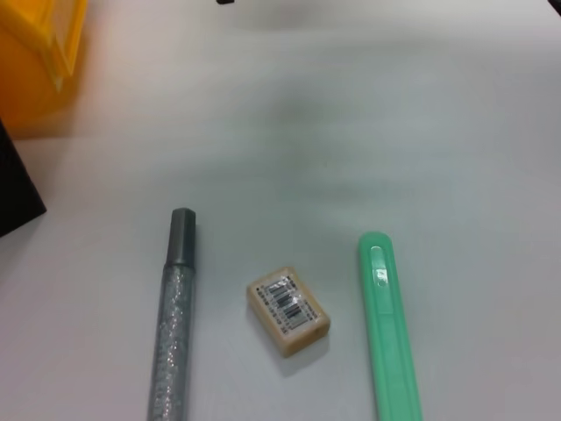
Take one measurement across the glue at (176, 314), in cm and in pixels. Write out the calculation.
Real span: about 1.4 cm
Edges: (158, 313), (192, 316)
Span in the image = sqrt((192 - 158)^2 + (316 - 313)^2) = 34 px
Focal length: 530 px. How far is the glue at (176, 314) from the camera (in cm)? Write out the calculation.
Distance = focal length * real span / span in the image = 530 * 1.4 / 34 = 21.8 cm
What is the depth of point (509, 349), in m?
0.221
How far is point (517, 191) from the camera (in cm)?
27.4
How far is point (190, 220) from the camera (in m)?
0.250
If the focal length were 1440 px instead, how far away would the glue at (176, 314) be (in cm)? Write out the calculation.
Distance = focal length * real span / span in the image = 1440 * 1.4 / 34 = 59.3 cm
